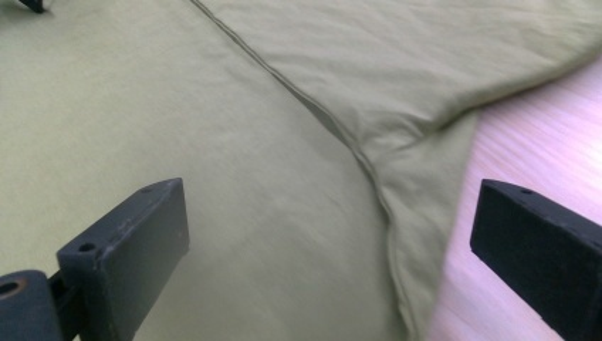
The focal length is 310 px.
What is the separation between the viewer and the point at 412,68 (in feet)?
0.516

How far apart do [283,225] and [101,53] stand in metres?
0.165

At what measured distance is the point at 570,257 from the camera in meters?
0.061

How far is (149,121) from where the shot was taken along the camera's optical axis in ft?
0.527

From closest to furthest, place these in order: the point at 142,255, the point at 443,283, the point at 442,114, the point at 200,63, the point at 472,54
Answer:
the point at 142,255, the point at 443,283, the point at 442,114, the point at 472,54, the point at 200,63

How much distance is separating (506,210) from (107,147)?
0.551 ft

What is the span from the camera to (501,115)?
0.152 m

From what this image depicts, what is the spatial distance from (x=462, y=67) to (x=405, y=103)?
0.040 metres

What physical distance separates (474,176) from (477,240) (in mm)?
58

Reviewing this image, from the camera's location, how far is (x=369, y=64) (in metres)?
0.167

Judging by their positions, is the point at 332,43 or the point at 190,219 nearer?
the point at 190,219

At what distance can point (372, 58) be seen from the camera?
0.170 metres

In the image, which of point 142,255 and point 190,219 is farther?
point 190,219

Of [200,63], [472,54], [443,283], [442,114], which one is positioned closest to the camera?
[443,283]

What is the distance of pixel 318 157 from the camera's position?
5.67 inches

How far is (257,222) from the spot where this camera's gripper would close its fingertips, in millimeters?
35

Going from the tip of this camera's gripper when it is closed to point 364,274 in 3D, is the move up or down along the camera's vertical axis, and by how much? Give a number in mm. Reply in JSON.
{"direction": "down", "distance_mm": 33}

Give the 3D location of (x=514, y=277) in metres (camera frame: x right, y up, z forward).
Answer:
(0.052, -0.026, 0.075)

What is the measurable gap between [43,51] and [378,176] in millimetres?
223

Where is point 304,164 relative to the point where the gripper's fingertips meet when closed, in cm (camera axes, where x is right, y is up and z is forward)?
(-0.7, 0.9, 3.0)

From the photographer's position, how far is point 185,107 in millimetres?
164

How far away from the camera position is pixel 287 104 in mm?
162

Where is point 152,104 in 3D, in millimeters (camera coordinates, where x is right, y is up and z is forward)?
(-80, 36, 167)

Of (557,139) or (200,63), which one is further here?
(200,63)

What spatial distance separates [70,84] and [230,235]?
0.140 metres

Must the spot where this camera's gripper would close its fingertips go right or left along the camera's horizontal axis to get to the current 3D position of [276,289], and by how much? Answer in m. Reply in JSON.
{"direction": "left", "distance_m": 0.018}

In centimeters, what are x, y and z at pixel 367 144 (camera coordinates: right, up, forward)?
(2.9, 1.1, 13.5)
